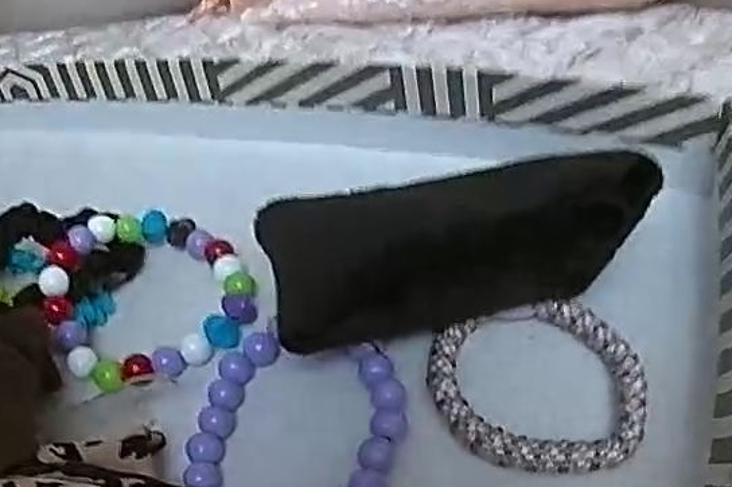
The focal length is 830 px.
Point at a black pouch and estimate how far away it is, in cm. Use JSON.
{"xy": [382, 263], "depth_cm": 21.0}
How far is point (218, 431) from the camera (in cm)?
22.4
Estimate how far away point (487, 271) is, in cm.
21.0
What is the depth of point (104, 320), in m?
0.27
